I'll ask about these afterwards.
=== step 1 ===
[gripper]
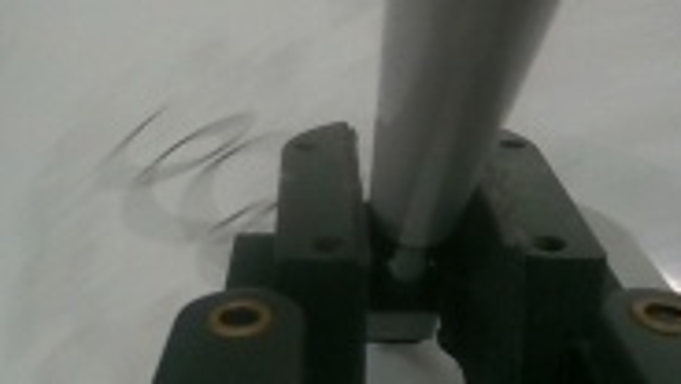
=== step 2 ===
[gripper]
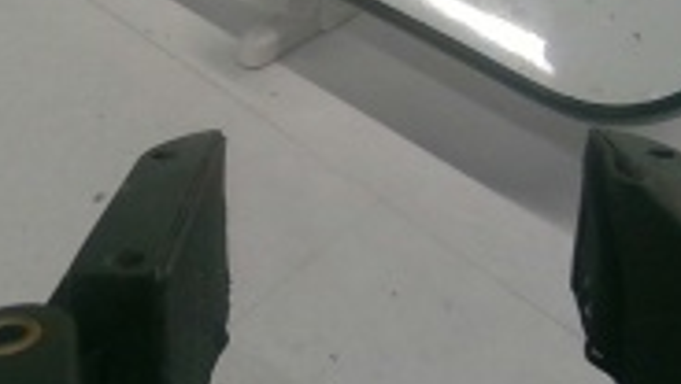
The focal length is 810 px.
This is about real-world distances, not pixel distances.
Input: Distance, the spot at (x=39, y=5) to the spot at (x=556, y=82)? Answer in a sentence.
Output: The distance separating the spot at (x=39, y=5) and the spot at (x=556, y=82) is roughly 16.4 cm.
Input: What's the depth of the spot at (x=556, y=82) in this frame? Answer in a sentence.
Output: The z-distance from the camera to the spot at (x=556, y=82) is 18.0 cm.
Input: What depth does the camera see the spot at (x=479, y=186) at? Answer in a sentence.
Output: From the look of it, the spot at (x=479, y=186) is 20.2 cm from the camera.
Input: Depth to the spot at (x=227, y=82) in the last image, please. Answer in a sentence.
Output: The distance from the camera to the spot at (x=227, y=82) in the last image is 22.7 cm.
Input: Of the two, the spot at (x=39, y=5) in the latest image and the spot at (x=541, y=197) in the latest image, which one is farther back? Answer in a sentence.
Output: Comparing the spot at (x=39, y=5) in the latest image with the spot at (x=541, y=197) in the latest image, the object at greater depth is the spot at (x=39, y=5) in the latest image.
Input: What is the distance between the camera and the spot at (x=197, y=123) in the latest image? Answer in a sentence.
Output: Seen from the camera, the spot at (x=197, y=123) in the latest image lies at a depth of 21.6 cm.
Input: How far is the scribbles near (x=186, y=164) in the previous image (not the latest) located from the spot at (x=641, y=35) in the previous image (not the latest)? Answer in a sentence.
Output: distance from the scribbles near (x=186, y=164) in the previous image (not the latest) to the spot at (x=641, y=35) in the previous image (not the latest) is roughly 8.7 cm
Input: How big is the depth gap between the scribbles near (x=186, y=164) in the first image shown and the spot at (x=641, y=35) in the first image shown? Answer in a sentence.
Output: The depth of the scribbles near (x=186, y=164) in the first image shown minus the depth of the spot at (x=641, y=35) in the first image shown comes out to 4.1 cm.
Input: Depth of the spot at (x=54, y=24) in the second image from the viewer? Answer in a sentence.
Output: The range from the camera to the spot at (x=54, y=24) in the second image is 24.4 cm.
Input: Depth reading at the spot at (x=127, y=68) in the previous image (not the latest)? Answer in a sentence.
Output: The spot at (x=127, y=68) in the previous image (not the latest) sits 17.7 cm from the camera.
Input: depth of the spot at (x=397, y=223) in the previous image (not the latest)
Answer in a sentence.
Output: The spot at (x=397, y=223) in the previous image (not the latest) appears at a camera distance of 8.7 cm.
